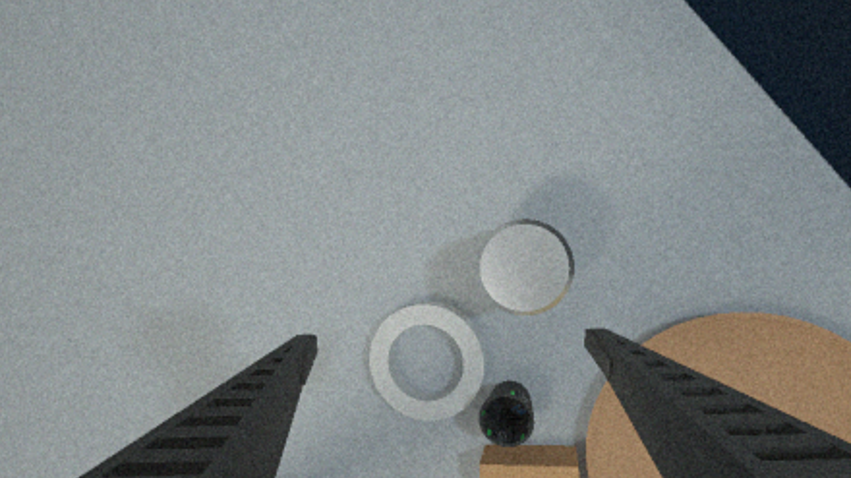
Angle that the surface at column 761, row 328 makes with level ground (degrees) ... 25°
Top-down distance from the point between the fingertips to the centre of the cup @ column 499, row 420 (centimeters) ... 13 cm
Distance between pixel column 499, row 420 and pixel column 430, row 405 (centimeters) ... 7 cm
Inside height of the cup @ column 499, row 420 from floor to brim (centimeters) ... 5 cm
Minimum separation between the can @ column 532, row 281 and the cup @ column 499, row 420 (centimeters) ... 8 cm
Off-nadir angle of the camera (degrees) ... 13°
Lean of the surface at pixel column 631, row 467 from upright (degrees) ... 75°
